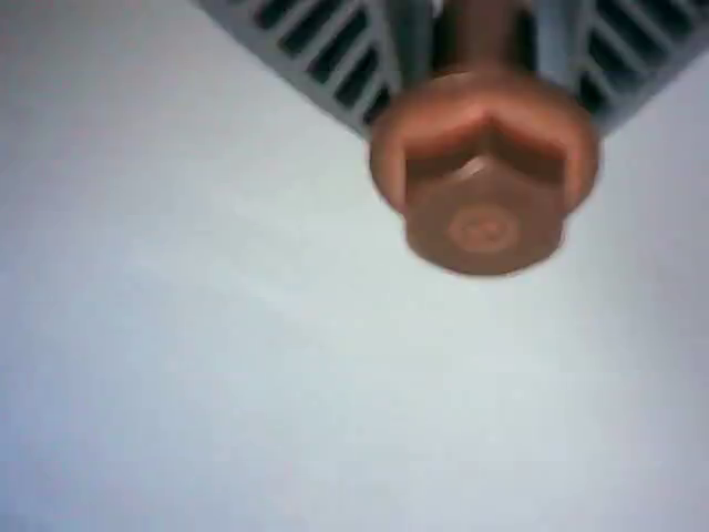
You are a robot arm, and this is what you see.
Tell me the distance from the viewpoint to point x=676, y=150. Give it in millimeters.
Answer: Around 191 millimetres.
Estimate the real-world distance between point x=544, y=272 and point x=676, y=150. Give it in millimeters.
Answer: Best guess: 67 millimetres.
Point x=544, y=272: less than 300 millimetres from camera?
Answer: yes
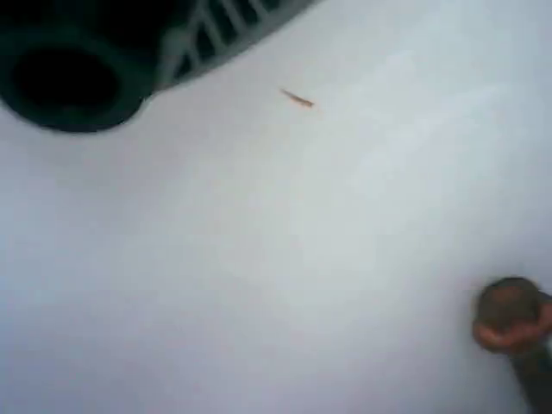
Tell me the distance from the viewpoint to point x=494, y=359. Give it in millimeters.
Answer: Around 184 millimetres.
